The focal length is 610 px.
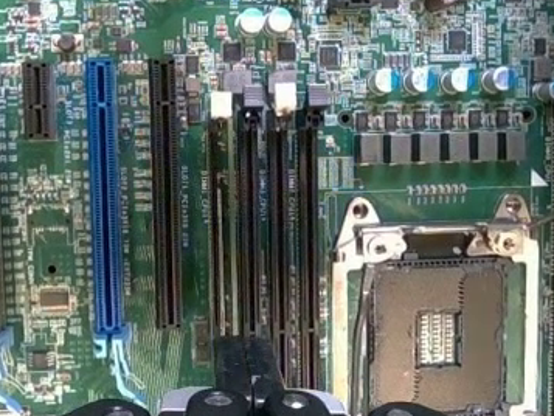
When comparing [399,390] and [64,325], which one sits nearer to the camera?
[64,325]

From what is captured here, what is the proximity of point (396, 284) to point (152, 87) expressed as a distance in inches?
4.33

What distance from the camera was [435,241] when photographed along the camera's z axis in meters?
0.23

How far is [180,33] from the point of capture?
204mm

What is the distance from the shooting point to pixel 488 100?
227mm

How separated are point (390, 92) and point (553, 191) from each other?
2.84 inches

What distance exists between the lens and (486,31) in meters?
0.23

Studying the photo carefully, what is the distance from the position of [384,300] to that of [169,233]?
80 millimetres

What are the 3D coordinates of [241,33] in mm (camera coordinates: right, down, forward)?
(-12, -60, 207)

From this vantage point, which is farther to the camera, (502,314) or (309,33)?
(502,314)

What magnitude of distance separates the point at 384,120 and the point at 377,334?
0.249ft

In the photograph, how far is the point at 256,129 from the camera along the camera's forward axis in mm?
205

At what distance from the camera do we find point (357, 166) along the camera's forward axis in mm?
220

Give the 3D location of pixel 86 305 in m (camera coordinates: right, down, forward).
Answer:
(-0.066, 0.034, 0.207)

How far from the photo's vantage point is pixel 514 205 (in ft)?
0.76

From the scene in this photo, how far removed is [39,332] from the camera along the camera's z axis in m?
0.20

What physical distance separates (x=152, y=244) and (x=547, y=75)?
0.500 ft

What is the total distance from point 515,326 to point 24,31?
0.20 meters

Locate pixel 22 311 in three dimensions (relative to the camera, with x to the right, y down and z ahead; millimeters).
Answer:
(-88, 36, 203)

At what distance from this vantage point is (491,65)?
22.6cm
